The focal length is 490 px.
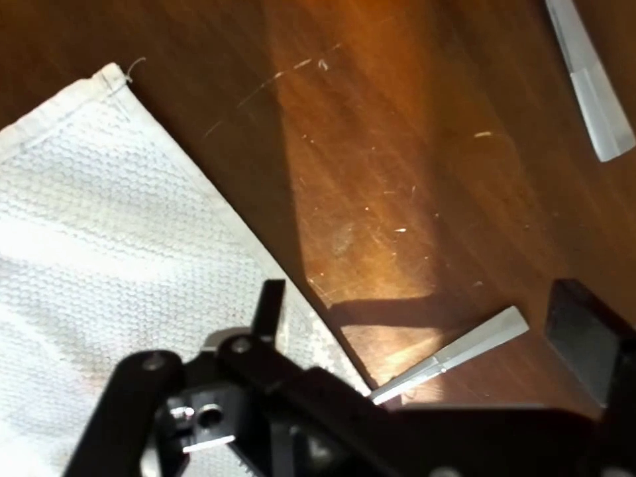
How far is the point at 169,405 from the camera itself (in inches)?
3.87

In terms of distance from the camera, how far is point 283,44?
0.204m

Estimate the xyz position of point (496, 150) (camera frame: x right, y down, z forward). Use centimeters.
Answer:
(8.0, -4.0, 21.6)

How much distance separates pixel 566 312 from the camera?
0.147m

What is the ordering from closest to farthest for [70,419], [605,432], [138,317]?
[605,432], [138,317], [70,419]

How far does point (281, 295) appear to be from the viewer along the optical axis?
144 millimetres

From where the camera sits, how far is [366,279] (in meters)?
0.252

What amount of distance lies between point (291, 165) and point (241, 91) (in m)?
0.040

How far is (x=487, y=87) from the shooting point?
0.205 metres

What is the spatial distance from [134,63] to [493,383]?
0.815ft

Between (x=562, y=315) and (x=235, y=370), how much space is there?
10.4cm

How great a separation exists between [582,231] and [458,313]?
0.072 m

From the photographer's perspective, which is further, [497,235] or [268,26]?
[497,235]

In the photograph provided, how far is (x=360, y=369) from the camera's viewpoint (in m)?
0.279

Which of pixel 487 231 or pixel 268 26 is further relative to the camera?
pixel 487 231

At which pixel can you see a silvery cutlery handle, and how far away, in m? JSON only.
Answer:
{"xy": [480, 338], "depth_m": 0.260}

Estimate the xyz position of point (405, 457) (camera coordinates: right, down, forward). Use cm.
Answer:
(1.3, 3.3, 7.2)

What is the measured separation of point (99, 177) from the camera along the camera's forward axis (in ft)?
0.769
